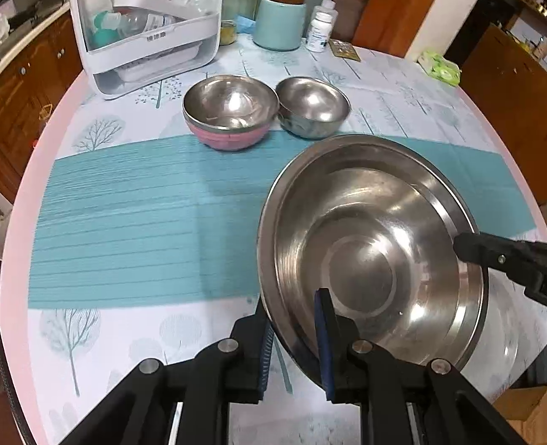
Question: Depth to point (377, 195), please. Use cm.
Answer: 16.6 cm

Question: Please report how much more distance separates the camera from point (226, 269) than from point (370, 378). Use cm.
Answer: 20.4 cm

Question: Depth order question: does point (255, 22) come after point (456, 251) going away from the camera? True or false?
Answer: True

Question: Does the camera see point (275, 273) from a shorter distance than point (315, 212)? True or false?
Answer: True

